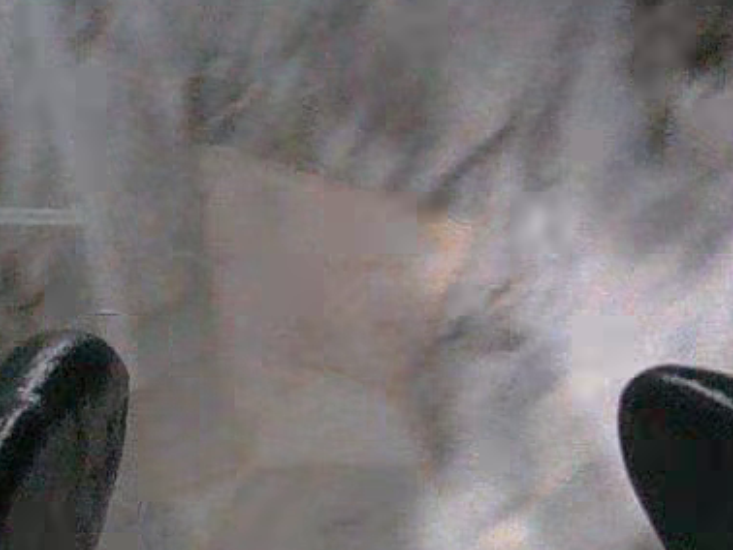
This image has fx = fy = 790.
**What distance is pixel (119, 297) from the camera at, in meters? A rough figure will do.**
0.75 m.

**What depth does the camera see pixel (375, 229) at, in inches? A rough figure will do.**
33 in.

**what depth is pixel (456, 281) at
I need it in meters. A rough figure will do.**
0.81 m.

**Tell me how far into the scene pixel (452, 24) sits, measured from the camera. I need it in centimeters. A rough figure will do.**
96 cm.

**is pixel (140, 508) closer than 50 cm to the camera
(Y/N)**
N.

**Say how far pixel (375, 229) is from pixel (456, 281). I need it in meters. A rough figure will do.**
0.10 m.

